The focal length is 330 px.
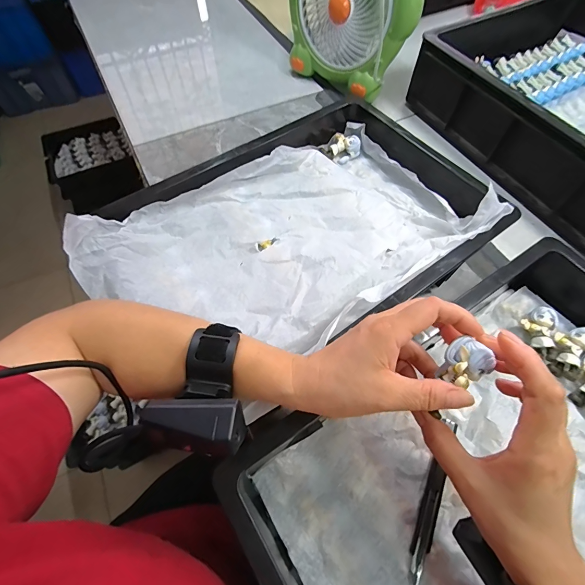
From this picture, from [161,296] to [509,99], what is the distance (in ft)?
1.820

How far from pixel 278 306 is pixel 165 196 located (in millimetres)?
218

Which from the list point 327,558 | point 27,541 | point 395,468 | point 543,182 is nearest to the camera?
point 27,541

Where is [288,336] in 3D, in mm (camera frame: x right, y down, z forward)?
(-4, 43, 320)

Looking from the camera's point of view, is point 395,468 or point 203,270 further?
point 203,270

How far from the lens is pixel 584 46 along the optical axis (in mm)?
656

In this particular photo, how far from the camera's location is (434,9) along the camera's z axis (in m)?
0.843

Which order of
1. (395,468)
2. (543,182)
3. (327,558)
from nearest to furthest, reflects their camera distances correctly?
(327,558) → (395,468) → (543,182)

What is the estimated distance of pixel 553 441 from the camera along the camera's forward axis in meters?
0.190

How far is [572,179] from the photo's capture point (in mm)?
453

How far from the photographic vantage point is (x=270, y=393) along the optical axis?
0.753 feet

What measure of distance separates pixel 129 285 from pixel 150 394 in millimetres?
143

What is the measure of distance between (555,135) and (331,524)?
1.841 feet

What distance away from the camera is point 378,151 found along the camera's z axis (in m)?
0.500

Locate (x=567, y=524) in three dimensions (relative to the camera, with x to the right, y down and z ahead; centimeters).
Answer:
(16.4, 13.9, 19.5)

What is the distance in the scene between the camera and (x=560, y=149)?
1.486 ft

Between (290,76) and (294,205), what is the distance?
45.6 centimetres

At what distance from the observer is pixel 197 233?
41.7cm

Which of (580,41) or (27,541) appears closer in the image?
(27,541)

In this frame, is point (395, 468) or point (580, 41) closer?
point (395, 468)

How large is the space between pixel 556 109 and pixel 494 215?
0.423 m

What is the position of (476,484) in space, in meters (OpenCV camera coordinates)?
(0.118, 0.123, 0.208)

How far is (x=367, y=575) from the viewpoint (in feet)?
0.900
